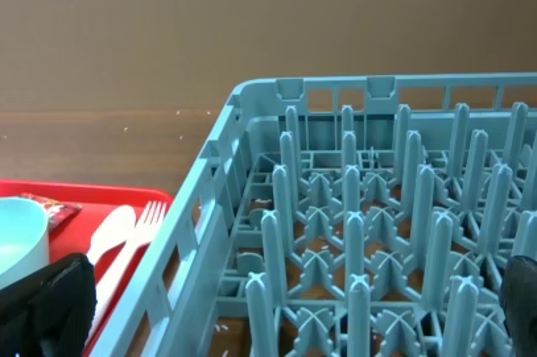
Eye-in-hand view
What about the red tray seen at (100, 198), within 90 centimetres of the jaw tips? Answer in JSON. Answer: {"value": true}
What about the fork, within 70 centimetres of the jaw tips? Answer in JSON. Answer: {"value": true}
